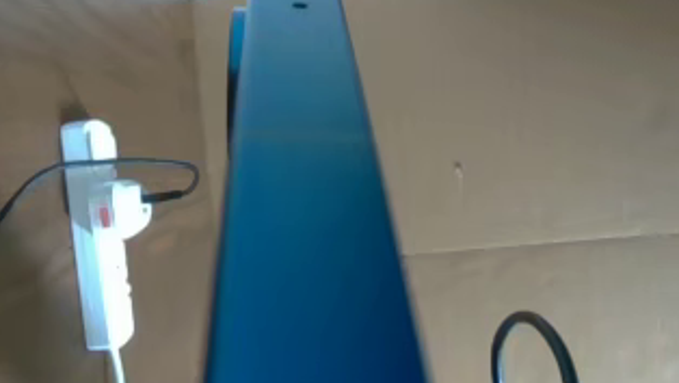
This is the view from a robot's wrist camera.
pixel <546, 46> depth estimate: 0.955 m
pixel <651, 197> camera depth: 0.955 m
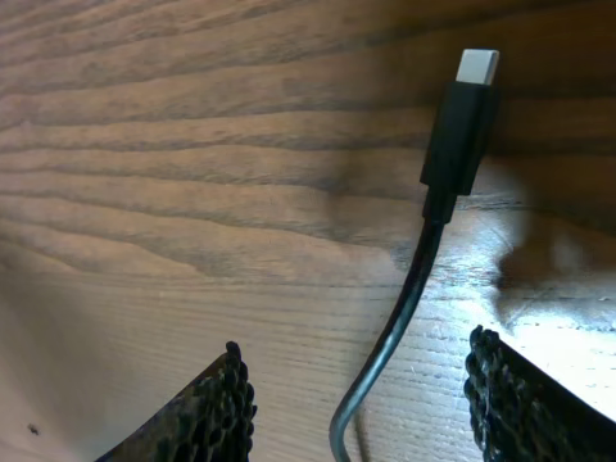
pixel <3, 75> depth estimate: 0.176 m
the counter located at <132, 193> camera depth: 0.163 m
